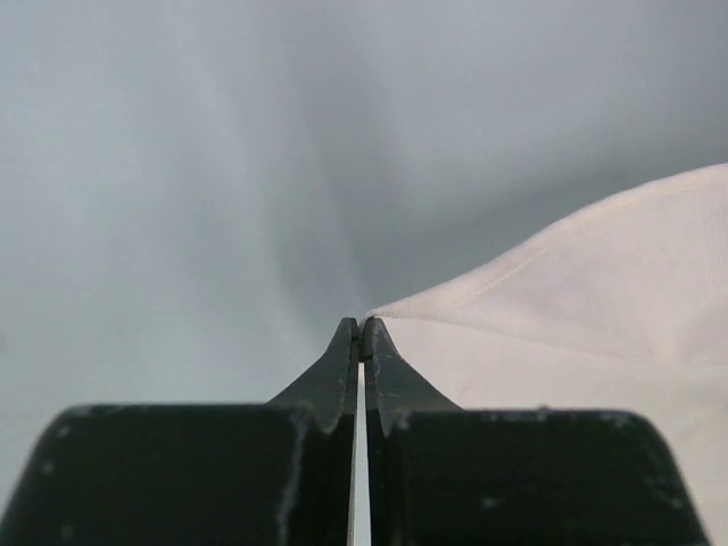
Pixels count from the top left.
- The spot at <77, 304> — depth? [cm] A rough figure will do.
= 30
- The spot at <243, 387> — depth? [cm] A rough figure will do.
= 30
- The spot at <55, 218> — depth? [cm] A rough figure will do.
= 30
